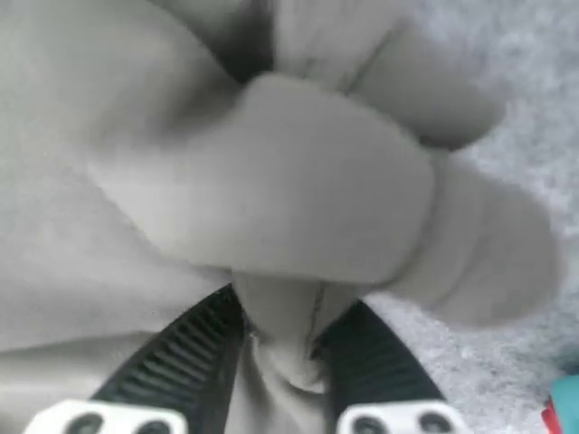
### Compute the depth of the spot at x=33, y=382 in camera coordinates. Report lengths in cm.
~15.7 centimeters.

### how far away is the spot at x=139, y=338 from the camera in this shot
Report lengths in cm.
~15.5 centimeters.

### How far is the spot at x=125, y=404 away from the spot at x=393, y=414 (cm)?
~5.0 centimeters.

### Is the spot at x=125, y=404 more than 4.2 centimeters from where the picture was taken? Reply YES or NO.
YES.

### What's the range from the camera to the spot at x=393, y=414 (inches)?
~3.0 inches.

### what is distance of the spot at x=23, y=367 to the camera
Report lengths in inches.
~6.2 inches.

